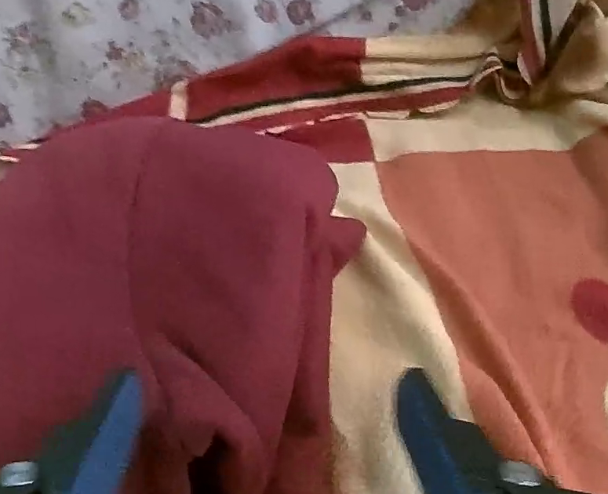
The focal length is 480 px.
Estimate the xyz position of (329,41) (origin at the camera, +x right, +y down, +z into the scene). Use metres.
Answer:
(0.020, -0.142, 0.314)

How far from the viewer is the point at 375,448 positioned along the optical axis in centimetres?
16.5

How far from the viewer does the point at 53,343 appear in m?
0.147

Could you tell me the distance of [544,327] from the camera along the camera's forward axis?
0.183m

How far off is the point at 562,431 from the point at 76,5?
40.4 centimetres

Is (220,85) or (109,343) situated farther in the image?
(220,85)

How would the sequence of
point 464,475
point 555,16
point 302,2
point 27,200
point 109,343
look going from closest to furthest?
point 464,475 < point 109,343 < point 27,200 < point 555,16 < point 302,2

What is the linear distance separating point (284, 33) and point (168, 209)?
0.662ft

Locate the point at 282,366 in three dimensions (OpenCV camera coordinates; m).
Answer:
(-0.006, 0.036, 0.141)

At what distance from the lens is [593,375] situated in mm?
162

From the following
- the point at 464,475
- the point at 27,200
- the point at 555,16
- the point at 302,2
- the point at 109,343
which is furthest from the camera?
the point at 302,2

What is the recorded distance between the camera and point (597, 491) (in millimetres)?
132

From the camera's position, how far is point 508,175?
0.254 m

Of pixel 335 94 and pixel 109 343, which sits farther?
pixel 335 94

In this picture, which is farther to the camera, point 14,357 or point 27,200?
point 27,200

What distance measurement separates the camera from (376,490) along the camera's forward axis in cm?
15.3

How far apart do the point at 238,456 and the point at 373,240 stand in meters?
0.134

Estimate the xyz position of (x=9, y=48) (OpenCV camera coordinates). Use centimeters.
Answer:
(-23.9, -16.7, 32.1)

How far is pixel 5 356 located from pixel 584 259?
0.248 m

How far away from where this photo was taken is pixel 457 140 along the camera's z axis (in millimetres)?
284

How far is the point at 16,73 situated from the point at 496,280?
378 mm

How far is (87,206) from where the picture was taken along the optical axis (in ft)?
0.618

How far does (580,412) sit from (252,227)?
0.464 feet
